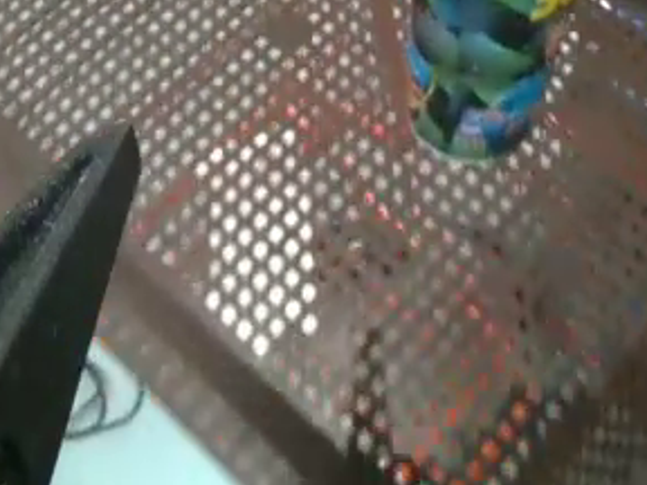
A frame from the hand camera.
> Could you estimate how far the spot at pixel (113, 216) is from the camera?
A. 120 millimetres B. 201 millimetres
A
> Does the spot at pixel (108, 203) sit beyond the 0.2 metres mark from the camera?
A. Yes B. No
B
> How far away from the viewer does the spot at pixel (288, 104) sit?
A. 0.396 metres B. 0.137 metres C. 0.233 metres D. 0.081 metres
A
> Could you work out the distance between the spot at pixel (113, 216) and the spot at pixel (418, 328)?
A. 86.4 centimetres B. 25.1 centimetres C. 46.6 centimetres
B
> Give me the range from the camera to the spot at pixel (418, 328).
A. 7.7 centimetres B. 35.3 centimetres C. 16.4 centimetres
B
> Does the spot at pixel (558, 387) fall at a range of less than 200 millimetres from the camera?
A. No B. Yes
A
